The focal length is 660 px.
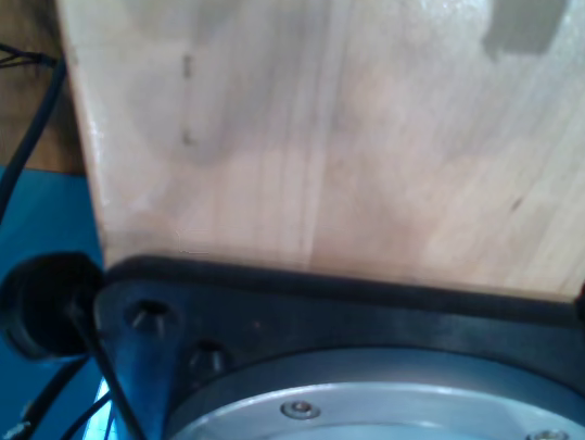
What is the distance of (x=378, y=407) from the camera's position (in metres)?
0.141

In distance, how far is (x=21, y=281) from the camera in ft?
0.474

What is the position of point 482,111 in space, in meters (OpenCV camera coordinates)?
(0.030, -0.017, 0.106)

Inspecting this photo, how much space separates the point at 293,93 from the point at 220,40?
0.047 feet

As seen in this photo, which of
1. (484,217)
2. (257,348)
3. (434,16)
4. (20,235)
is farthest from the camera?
(20,235)

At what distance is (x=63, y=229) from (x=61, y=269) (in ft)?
3.498

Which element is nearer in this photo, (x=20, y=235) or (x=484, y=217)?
(x=484, y=217)

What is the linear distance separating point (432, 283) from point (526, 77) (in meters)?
0.049

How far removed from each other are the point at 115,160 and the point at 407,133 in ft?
0.169

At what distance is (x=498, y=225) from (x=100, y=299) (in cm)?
8.2

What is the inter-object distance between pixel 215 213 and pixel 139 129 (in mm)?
22

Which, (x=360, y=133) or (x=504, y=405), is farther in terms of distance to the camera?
(x=504, y=405)

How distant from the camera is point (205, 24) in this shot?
0.323 feet

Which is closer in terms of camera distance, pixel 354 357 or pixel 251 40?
pixel 251 40

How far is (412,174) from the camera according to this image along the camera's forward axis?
0.380 ft

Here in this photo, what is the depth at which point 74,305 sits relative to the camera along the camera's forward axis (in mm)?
147

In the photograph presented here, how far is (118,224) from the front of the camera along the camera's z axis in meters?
0.130

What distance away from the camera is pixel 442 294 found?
0.444 ft

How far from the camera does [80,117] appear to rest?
112mm

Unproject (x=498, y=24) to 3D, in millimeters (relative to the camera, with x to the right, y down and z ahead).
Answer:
(29, -28, 96)

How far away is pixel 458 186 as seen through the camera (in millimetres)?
117

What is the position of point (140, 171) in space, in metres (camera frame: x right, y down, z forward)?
(-0.028, -0.009, 0.120)

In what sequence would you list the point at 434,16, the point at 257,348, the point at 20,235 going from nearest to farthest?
1. the point at 434,16
2. the point at 257,348
3. the point at 20,235
